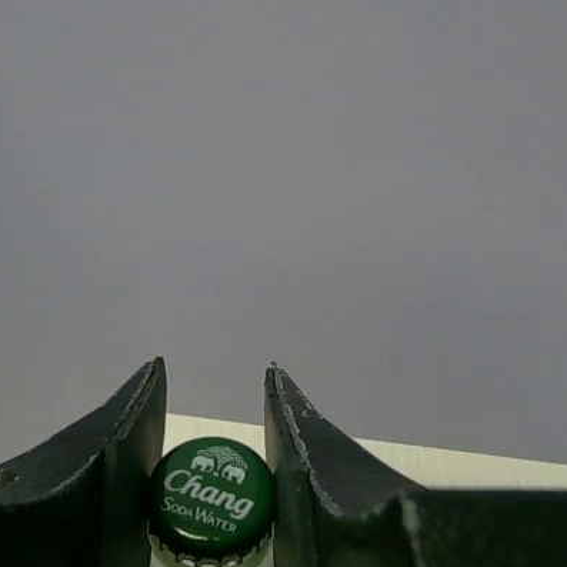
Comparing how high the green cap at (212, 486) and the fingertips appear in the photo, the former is lower.
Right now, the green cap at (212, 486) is 3.9 cm from the gripper tips.
